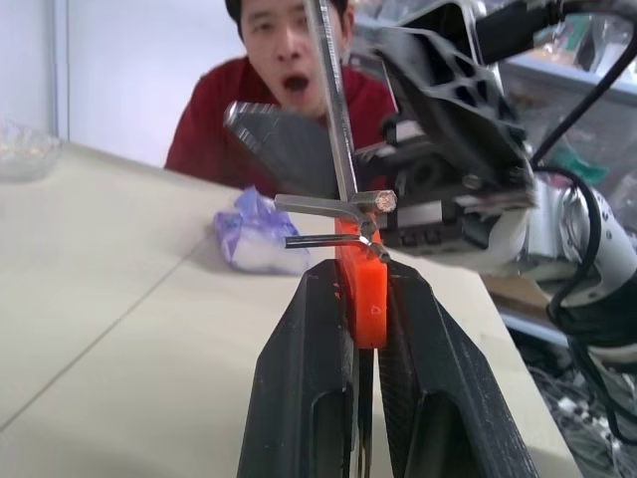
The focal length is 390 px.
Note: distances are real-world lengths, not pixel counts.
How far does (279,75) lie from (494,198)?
567mm

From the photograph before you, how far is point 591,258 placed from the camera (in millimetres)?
233

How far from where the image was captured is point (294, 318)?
0.237 ft

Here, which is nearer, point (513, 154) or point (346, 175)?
point (346, 175)

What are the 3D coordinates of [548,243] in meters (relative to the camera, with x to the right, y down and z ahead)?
(0.135, 0.002, 0.228)

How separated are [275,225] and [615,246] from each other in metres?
0.324

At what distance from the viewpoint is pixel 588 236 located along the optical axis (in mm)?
234

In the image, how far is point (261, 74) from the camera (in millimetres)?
651

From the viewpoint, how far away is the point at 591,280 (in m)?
0.245

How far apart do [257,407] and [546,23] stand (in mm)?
184

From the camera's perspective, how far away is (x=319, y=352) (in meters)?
0.063

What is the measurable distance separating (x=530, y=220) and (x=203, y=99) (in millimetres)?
679

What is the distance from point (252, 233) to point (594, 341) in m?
0.319

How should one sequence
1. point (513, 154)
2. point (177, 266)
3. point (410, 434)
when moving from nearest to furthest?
1. point (410, 434)
2. point (513, 154)
3. point (177, 266)

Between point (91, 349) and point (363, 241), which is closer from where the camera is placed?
point (363, 241)

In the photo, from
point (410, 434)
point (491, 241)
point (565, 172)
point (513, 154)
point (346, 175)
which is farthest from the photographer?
point (565, 172)

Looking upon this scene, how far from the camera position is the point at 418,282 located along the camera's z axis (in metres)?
0.082

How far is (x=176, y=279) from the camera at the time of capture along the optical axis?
1.310ft

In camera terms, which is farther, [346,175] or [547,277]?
[547,277]

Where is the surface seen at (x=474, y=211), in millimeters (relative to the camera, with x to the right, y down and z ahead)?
(57, -11, 144)

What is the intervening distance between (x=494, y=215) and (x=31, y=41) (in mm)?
988

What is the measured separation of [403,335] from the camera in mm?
67

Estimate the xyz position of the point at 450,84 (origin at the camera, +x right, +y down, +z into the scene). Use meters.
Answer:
(0.035, -0.041, 0.103)
